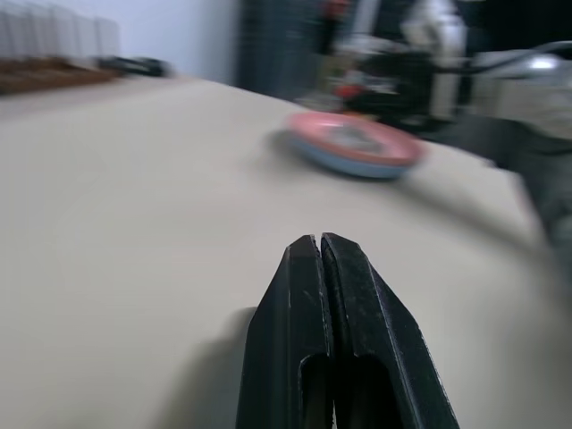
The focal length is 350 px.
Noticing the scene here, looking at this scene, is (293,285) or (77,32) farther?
(77,32)

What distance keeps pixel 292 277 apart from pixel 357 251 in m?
0.02

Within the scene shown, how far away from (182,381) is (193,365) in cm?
1.0

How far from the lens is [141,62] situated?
2.322 feet

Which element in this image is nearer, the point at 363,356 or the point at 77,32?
the point at 363,356

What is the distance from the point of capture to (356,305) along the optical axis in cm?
6.5

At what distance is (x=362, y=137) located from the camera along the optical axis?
53.5 cm

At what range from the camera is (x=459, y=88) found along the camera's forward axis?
330mm

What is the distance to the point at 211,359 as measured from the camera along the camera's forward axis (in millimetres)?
188

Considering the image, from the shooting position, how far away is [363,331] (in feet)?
0.20

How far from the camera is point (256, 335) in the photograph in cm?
6.4

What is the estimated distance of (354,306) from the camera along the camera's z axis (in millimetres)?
65

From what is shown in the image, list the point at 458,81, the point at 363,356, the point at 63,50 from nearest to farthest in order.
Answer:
the point at 363,356
the point at 458,81
the point at 63,50

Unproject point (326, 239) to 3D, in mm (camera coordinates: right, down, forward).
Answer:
(10, 6, 86)

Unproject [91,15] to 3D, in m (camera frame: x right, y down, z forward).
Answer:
(-0.383, -0.393, 0.684)

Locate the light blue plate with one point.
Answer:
[358,166]

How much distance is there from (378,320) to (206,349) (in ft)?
0.50

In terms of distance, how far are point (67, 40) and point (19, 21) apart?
0.09m
